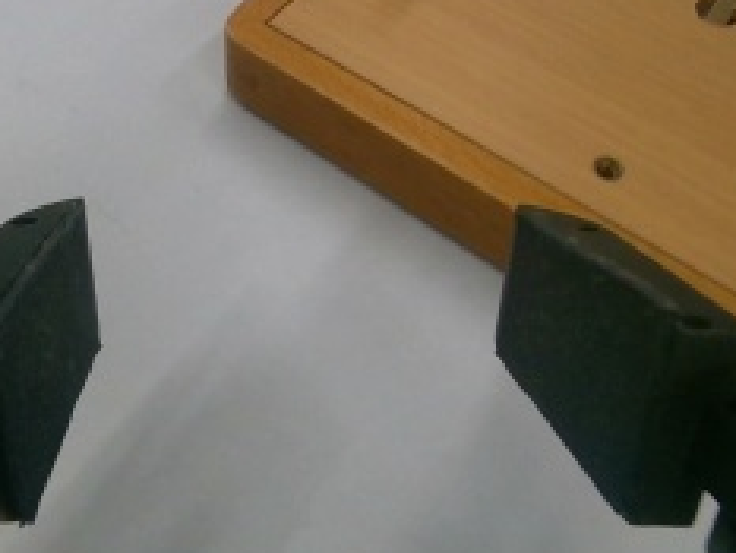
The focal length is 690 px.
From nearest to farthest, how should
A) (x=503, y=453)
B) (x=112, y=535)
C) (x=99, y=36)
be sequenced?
1. (x=112, y=535)
2. (x=503, y=453)
3. (x=99, y=36)

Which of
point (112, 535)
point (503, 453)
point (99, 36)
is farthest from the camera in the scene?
point (99, 36)

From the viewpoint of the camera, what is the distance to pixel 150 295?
14.0cm

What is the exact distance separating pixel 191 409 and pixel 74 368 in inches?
1.64

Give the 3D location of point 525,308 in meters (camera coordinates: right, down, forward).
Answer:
(0.022, 0.005, 0.105)

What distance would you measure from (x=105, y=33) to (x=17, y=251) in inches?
4.61

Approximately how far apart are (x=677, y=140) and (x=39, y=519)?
0.464 ft

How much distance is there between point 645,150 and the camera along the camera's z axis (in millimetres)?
145

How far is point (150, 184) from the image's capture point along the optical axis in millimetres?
154

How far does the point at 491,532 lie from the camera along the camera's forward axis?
0.419 feet

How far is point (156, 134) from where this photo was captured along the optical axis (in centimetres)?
16.1

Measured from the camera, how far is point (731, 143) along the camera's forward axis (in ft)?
0.486

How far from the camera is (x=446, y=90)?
0.146m

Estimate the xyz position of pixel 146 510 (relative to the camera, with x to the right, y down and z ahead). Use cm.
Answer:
(-4.0, 4.2, 11.8)

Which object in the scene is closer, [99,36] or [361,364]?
[361,364]

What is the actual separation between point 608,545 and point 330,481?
50 mm

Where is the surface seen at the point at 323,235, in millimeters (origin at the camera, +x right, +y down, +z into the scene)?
(-10, -9, 154)

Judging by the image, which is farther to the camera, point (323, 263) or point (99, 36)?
point (99, 36)

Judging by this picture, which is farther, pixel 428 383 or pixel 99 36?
pixel 99 36

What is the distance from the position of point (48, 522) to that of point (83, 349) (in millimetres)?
42

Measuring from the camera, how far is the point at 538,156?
0.141 meters

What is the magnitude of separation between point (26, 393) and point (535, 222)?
0.072 metres

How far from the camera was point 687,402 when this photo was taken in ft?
0.268
